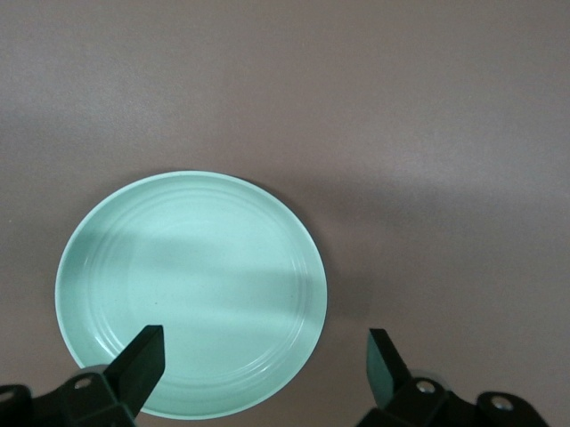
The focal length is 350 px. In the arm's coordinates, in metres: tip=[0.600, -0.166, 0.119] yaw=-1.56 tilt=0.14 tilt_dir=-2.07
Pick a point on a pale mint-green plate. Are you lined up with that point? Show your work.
Pale mint-green plate: at (199, 253)
Spot straight below the gripper: (257, 271)
Error right in the picture ≈ -0.046 m
Error up in the picture ≈ 0.016 m
Picture right, in the arm's axes = (cos(yaw), sin(yaw)) = (cos(-1.56), sin(-1.56)) = (0.011, -1.000)
Picture up, in the arm's axes = (-sin(yaw), cos(yaw)) = (1.000, 0.011)
Move = error right × picture right + error up × picture up = -0.046 × (0.011, -1.000) + 0.016 × (1.000, 0.011) = (0.015, 0.046) m
New position = tip + move = (0.600, -0.166) + (0.015, 0.046) = (0.615, -0.120) m
Length of the move = √(0.015² + 0.046²) = 0.048 m
Lined up (within 0.02 m)? 0.048 ≥ 0.02, so no
